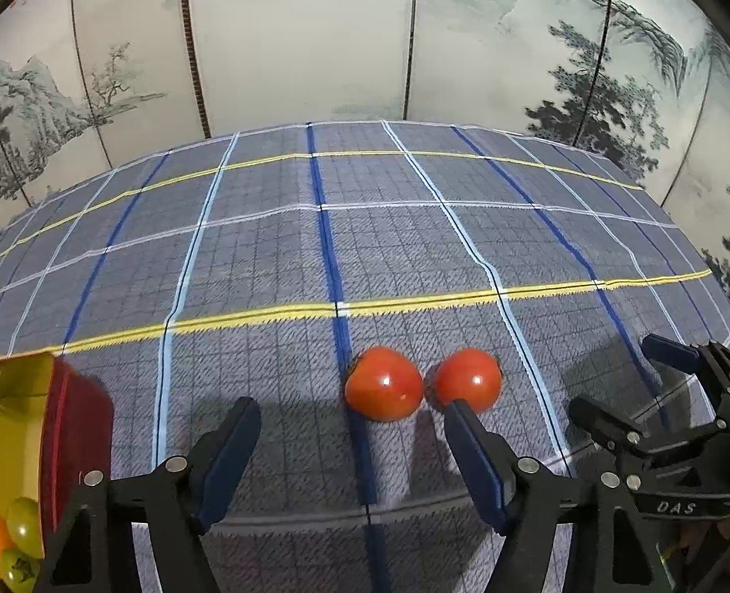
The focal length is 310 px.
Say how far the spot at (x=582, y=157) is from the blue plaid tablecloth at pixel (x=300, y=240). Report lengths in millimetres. 549 millimetres.
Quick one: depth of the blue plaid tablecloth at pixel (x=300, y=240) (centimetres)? 21.3 centimetres.
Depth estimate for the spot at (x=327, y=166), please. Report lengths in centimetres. 29.0 centimetres.
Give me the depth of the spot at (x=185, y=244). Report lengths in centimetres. 21.1 centimetres.
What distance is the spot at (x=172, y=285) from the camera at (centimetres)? 18.3 centimetres.
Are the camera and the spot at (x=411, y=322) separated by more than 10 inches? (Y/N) N.
